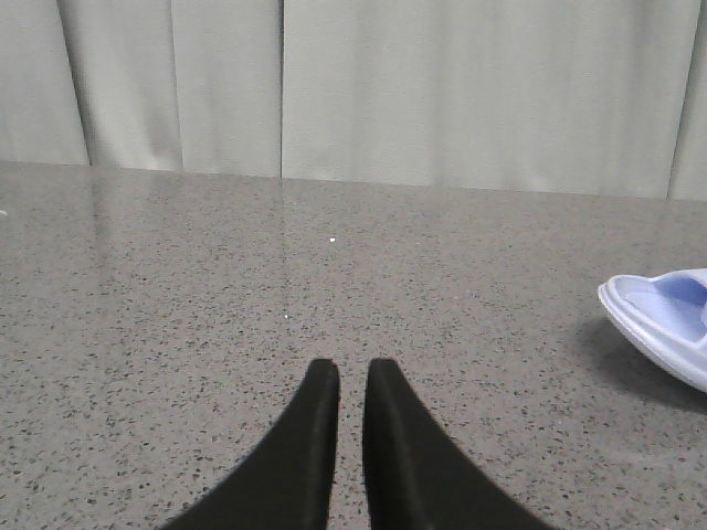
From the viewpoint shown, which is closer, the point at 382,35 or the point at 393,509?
the point at 393,509

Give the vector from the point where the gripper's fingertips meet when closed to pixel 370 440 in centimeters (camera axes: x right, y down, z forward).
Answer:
(0.3, 0.3, -1.7)

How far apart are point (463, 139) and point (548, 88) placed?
102mm

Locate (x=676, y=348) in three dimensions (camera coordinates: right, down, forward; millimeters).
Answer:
(150, 49, 256)

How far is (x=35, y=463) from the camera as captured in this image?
221mm

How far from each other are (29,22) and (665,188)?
2.392 ft

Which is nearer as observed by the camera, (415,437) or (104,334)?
(415,437)

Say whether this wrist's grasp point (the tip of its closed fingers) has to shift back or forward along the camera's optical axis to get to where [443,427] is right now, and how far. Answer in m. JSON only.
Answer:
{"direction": "forward", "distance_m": 0.132}

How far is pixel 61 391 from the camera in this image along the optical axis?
265 millimetres

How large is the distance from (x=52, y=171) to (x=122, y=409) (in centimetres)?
48.1

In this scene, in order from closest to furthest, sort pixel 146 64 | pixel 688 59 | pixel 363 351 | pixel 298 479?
pixel 298 479 → pixel 363 351 → pixel 688 59 → pixel 146 64

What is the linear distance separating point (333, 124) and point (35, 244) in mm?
320

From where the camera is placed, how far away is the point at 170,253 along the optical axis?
42.5 cm

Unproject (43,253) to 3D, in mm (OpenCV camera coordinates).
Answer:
(-236, 8, 418)

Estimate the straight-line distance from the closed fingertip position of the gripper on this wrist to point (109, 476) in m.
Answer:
0.150

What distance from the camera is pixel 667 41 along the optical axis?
557 millimetres

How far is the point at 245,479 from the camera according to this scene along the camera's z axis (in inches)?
2.75

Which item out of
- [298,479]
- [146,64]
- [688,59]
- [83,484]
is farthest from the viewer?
[146,64]

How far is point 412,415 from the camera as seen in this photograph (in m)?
0.089

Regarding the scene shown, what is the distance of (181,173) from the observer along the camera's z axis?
0.651 metres

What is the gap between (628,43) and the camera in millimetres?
565

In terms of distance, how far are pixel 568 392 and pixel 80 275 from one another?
1.060ft

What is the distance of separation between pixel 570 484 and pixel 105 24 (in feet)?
2.072

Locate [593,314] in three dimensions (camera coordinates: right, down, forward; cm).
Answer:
(15.5, 4.6, 35.4)

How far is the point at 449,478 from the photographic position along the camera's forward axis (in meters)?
0.072

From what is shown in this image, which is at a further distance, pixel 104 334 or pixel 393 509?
pixel 104 334

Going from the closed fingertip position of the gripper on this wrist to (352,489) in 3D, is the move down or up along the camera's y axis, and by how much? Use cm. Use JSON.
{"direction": "down", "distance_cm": 6.3}
